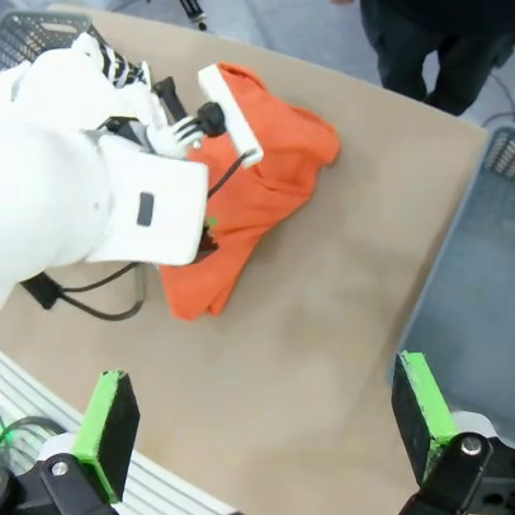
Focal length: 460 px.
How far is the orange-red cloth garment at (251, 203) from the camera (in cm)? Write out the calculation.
Real size ~ 27.1 cm
Edges: (219, 313), (281, 101)
Apparent size = sqrt((281 - 219)**2 + (313 - 101)**2) = 221 px
Depth = focal length * real size / apparent size = 460 * 27.1 / 221 = 56.4 cm
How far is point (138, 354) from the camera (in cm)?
60.2
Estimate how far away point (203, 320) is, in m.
0.59
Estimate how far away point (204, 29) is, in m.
1.61
